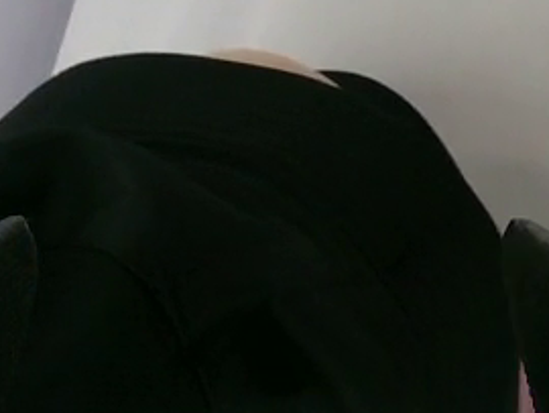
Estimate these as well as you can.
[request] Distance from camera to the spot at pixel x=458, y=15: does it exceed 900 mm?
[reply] no
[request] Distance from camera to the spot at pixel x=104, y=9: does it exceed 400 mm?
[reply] yes
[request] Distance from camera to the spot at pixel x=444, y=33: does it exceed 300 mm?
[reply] yes
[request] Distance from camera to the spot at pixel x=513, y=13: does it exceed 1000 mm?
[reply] no
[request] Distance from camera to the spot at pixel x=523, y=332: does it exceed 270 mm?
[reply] no
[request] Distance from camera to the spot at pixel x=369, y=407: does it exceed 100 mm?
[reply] yes
